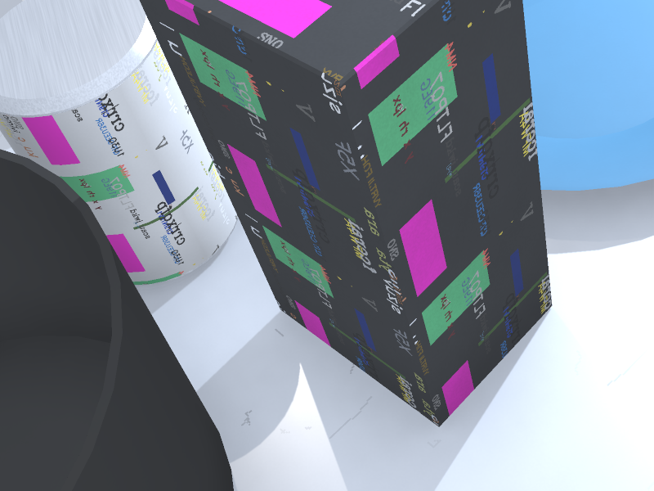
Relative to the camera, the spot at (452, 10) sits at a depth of 25.4 cm.
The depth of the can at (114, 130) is 36.5 cm.
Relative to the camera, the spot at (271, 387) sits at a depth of 39.0 cm.
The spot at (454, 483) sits 34.9 cm from the camera.
